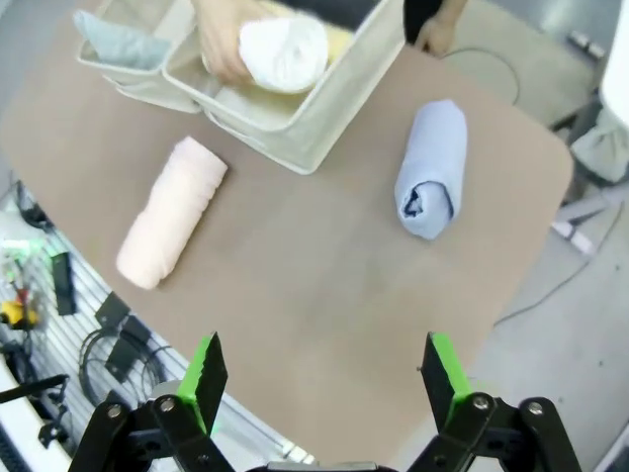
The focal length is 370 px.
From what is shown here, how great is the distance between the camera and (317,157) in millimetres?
495

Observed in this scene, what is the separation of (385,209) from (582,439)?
5.225ft

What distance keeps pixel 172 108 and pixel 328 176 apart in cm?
30.0

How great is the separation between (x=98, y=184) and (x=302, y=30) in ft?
1.489

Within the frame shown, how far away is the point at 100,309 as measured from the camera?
70.4 cm

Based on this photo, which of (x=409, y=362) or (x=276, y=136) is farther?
(x=409, y=362)

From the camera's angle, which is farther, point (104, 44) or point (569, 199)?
point (569, 199)

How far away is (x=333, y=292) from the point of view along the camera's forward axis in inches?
19.36

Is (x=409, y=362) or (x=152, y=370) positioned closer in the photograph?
(x=409, y=362)

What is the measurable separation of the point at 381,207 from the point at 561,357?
1296 millimetres

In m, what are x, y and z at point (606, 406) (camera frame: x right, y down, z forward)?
(1.313, 0.760, 1.137)

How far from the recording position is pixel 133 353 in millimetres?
676

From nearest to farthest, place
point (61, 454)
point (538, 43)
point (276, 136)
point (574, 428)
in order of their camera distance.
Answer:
point (276, 136) < point (61, 454) < point (574, 428) < point (538, 43)

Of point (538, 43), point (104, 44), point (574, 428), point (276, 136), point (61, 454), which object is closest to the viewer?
point (276, 136)

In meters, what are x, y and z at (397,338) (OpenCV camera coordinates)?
(0.112, 0.136, 0.470)

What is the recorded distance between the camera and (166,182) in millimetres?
476

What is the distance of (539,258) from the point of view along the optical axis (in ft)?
4.218

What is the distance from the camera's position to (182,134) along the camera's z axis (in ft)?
1.841

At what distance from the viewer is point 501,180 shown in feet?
1.533

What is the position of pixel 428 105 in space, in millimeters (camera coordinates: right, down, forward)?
(157, -181, 470)

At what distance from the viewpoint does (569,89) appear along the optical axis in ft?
4.263

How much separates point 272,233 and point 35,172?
57.3 cm

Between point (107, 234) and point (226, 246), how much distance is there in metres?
0.234
